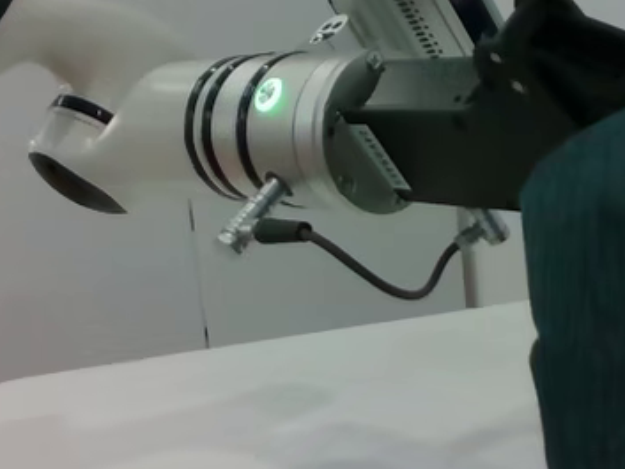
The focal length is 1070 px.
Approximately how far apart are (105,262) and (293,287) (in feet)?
0.812

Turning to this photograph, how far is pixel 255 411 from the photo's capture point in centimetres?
61.3

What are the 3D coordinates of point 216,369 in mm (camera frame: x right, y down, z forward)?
(-60, 85, 681)

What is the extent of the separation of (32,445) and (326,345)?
0.650ft

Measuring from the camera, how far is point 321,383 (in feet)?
2.122

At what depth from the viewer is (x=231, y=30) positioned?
1326 millimetres

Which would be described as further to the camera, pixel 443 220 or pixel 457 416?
pixel 443 220

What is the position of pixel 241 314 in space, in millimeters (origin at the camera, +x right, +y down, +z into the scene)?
(-95, 107, 1451)

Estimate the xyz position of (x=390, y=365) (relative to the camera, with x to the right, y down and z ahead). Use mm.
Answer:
(49, 82, 666)

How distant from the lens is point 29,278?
138.3cm

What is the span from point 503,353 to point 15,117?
84.5 cm

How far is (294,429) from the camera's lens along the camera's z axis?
1.920 ft

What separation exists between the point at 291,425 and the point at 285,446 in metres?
0.026

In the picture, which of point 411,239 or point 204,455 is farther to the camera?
point 411,239

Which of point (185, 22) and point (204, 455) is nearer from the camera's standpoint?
point (204, 455)

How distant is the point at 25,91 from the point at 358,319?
524mm

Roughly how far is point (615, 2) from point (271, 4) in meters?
0.503

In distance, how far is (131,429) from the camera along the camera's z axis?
0.604 metres

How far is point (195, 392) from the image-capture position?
64.5cm

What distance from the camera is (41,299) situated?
1.393 metres

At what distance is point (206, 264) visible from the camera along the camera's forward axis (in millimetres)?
1423
